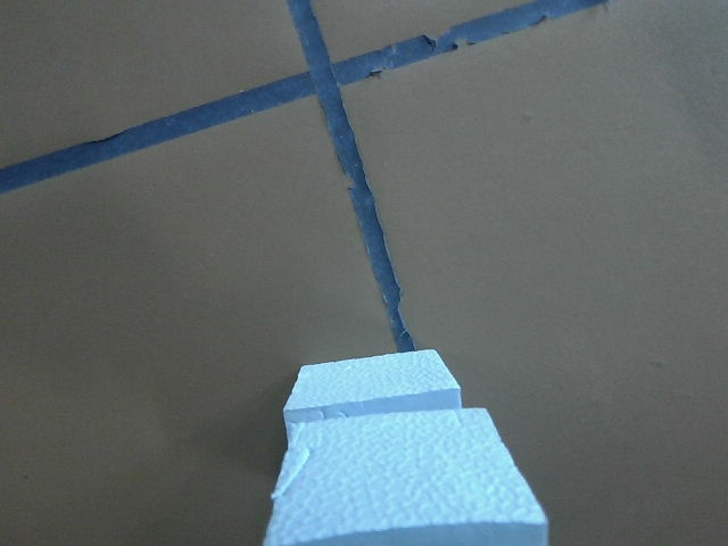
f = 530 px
Give me the depth of the point at column 427, row 408.
A) 177mm
B) 362mm

A

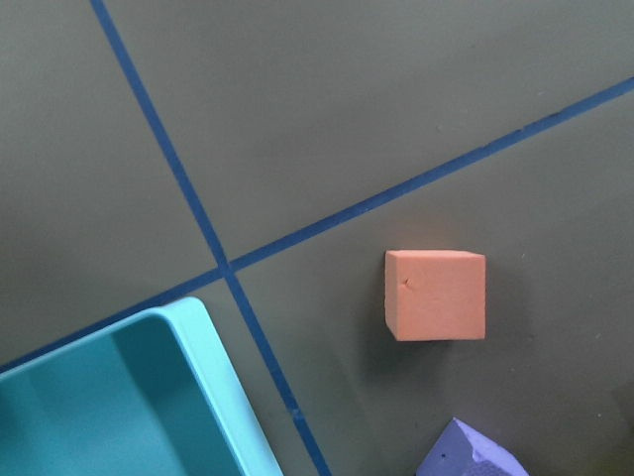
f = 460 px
Give me the depth of the point at column 158, row 351.
A) 196mm
B) 385mm

B

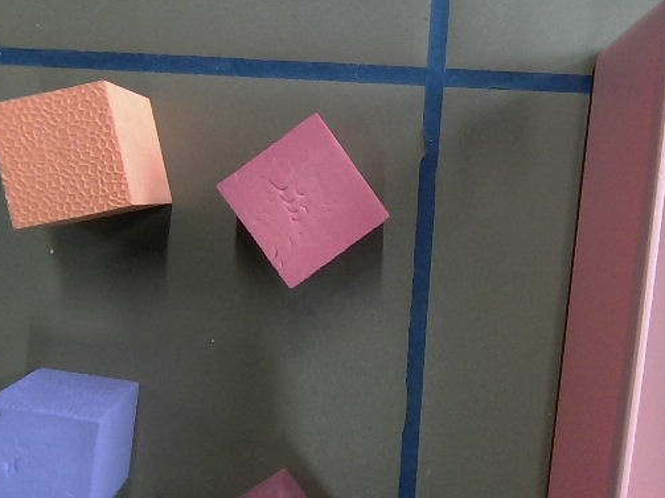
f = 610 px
Give me the depth of the point at column 73, row 465.
A) 307mm
B) 218mm

A

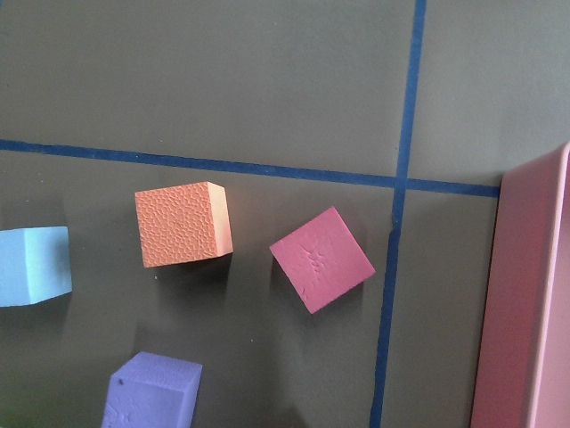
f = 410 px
Give me the depth of the point at column 133, row 75.
A) 665mm
B) 121mm
C) 377mm
D) 214mm

C

